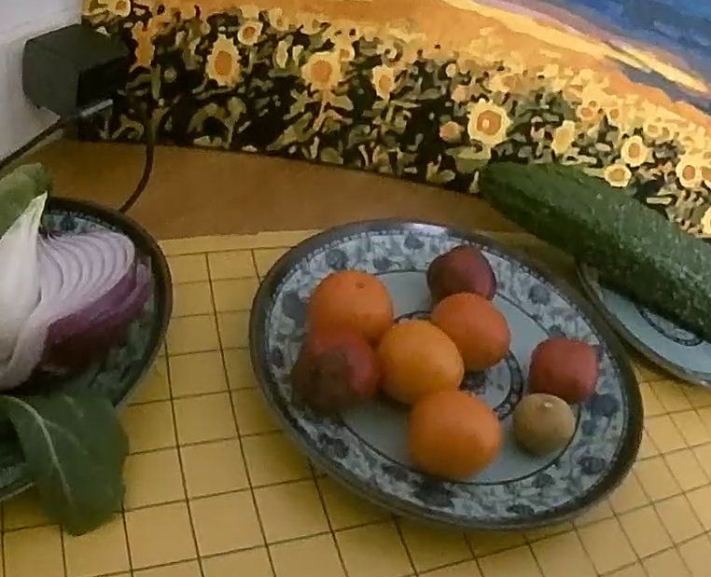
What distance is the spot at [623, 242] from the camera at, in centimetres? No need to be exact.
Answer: Around 29 cm.
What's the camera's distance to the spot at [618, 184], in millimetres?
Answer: Around 374 mm.
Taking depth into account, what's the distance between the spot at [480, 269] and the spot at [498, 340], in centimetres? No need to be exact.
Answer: Around 4 cm.
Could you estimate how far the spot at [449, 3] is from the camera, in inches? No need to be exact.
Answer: Around 12 in.
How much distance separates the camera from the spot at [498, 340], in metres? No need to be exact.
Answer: Around 0.23 m.
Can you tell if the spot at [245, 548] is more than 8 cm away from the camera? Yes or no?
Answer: Yes.
